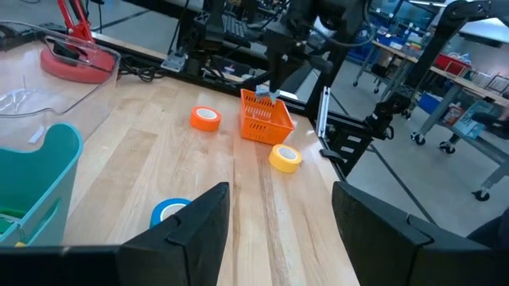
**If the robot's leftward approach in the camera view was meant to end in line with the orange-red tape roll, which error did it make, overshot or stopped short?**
Stopped short

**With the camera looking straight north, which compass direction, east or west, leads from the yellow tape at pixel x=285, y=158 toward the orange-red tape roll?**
West

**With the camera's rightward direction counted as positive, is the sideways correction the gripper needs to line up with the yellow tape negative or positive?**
Positive

